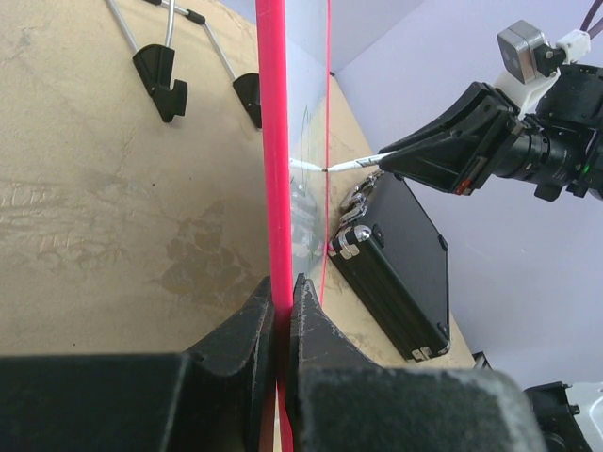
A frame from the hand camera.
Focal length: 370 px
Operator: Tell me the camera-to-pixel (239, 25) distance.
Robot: 585 millimeters
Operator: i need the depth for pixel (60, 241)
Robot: 222 millimeters
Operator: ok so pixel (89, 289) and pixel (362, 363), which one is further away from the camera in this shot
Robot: pixel (89, 289)
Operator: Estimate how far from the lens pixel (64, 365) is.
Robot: 34 millimeters
